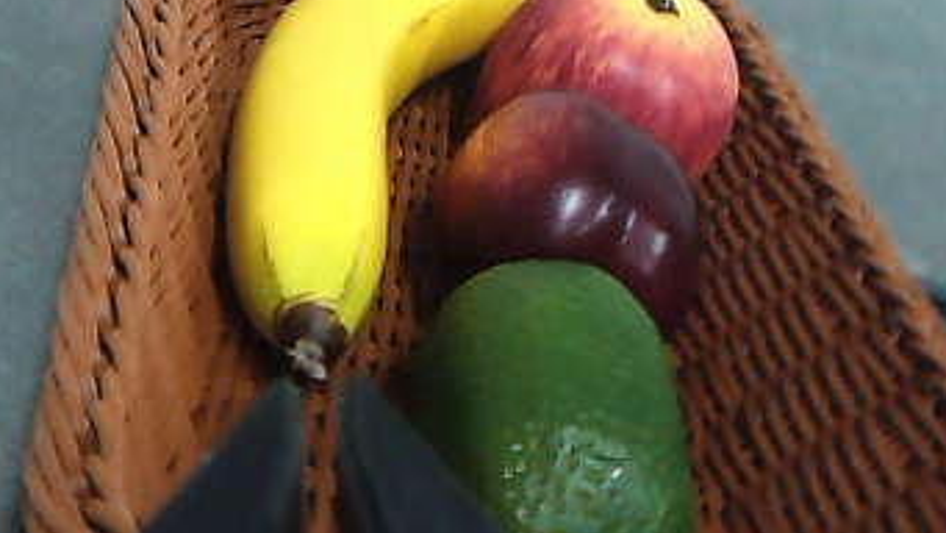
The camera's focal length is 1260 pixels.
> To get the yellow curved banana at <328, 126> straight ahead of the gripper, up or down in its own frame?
Down.
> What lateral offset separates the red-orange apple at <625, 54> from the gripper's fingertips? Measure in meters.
Right 0.079 meters.
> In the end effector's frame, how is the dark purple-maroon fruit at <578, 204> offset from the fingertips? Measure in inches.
Right 2.3 inches, down 1.9 inches and forward 6.1 inches.
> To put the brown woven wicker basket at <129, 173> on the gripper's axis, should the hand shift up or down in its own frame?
Down.
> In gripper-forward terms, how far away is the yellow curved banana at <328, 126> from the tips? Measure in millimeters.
About 167 millimeters.
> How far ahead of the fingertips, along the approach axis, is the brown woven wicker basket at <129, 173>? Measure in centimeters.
About 11.3 centimeters.
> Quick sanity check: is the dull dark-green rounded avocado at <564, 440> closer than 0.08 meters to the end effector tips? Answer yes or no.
No.
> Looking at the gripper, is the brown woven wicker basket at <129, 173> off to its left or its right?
Left.
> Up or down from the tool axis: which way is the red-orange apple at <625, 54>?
Down.
